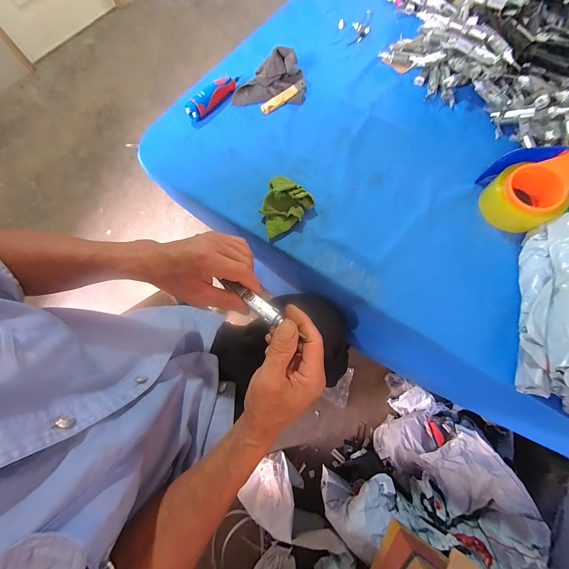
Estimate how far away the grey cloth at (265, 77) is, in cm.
50.7
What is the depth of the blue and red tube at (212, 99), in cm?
50.3
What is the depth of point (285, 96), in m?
0.513
